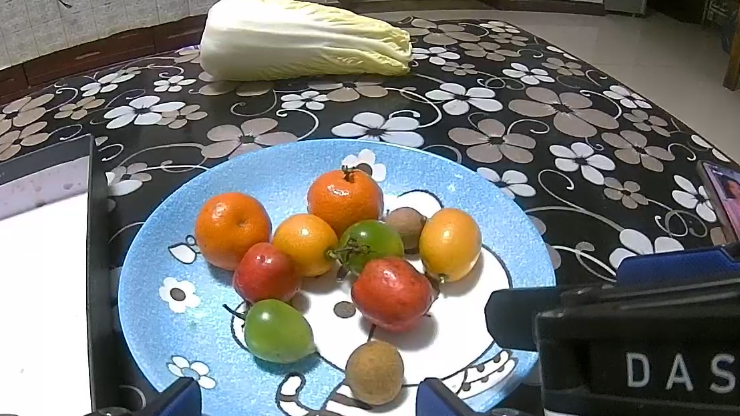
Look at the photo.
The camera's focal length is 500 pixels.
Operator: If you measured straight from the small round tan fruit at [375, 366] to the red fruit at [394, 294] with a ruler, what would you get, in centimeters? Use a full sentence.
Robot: The small round tan fruit at [375, 366] and the red fruit at [394, 294] sit about 3.4 centimeters from each other.
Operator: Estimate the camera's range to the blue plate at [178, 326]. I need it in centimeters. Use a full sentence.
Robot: The blue plate at [178, 326] lies at roughly 22.7 centimeters from the camera.
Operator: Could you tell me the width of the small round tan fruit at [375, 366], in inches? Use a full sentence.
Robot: From the image, the width of the small round tan fruit at [375, 366] is estimated at 0.9 inches.
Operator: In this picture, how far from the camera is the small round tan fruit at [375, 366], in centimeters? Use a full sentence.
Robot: The distance between the lens and the small round tan fruit at [375, 366] is 19.1 centimeters.
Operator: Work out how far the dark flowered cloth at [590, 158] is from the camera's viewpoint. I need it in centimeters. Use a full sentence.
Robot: The estimated depth of the dark flowered cloth at [590, 158] from the camera is 34.7 centimeters.
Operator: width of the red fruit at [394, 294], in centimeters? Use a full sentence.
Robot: A gripper closing on the red fruit at [394, 294] needs an opening of about 3.2 centimeters.
